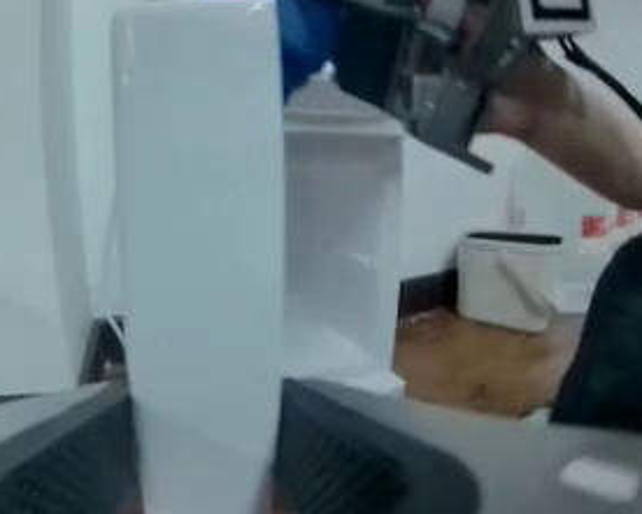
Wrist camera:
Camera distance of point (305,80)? ~21.0cm.
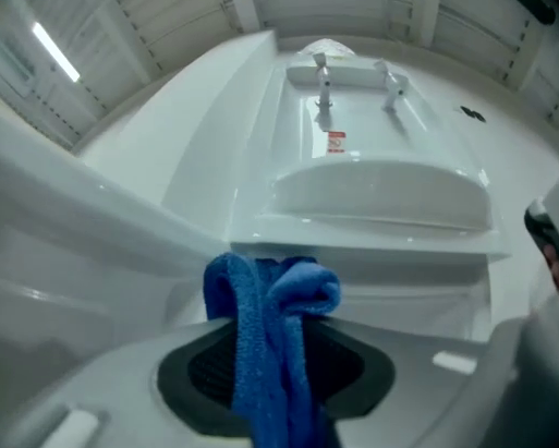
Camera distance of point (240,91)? ~40.9cm.
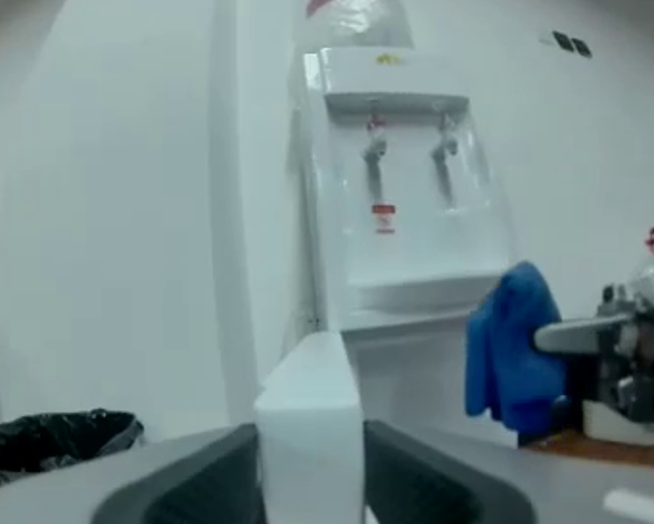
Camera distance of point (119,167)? ~42.6cm.
